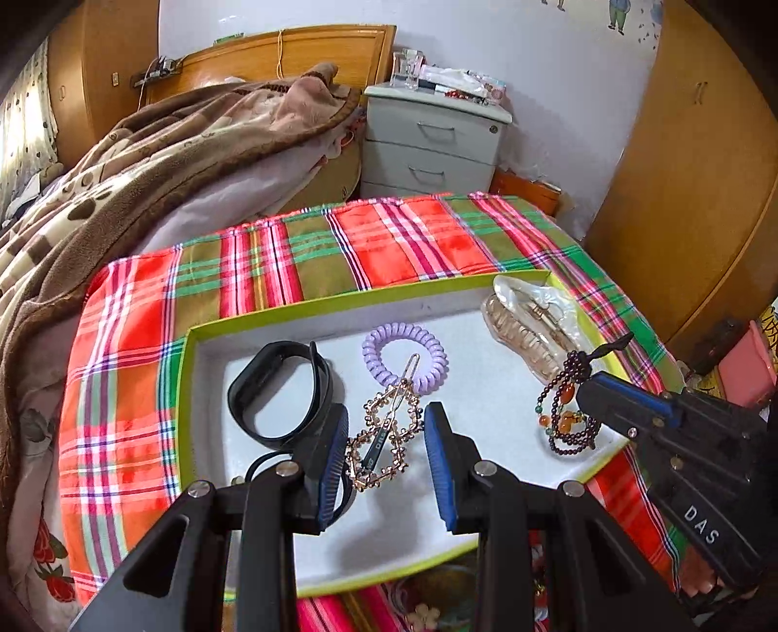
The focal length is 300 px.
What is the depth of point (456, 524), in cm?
6.4
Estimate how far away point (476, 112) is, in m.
0.59
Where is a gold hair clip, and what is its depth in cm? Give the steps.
Pixel: (379, 429)
Endpoints: (365, 412), (414, 434)
Span in pixels = sqrt((414 - 365)**2 + (434 - 412)**2) = 54 px
Physical span ~ 2.5 cm
Depth = focal length * physical span / span in pixels = 300 * 2.5 / 54 = 13.9 cm
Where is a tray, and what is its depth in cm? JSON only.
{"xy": [393, 534], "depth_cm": 12.6}
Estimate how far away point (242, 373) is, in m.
0.15
